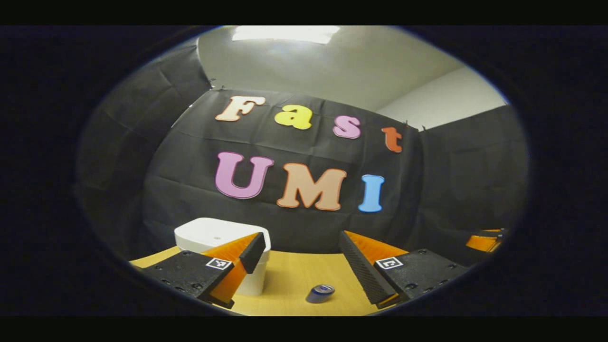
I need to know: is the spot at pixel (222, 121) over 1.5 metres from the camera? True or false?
false
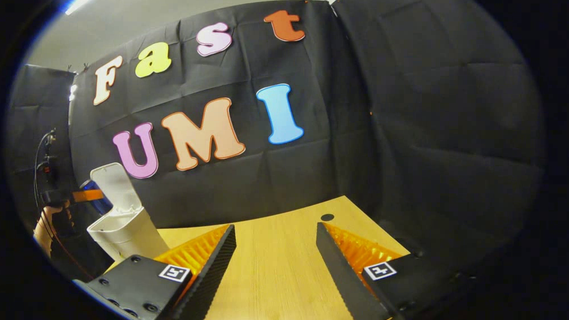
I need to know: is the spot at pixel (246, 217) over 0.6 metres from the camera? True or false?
true
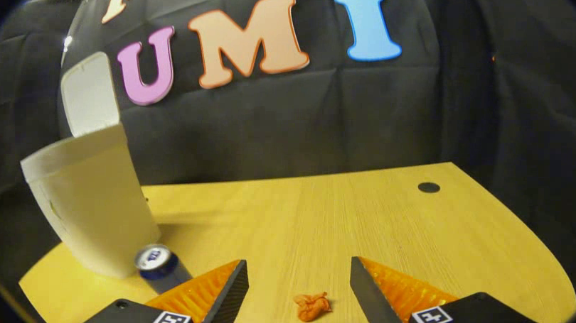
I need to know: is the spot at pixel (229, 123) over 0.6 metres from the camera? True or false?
true
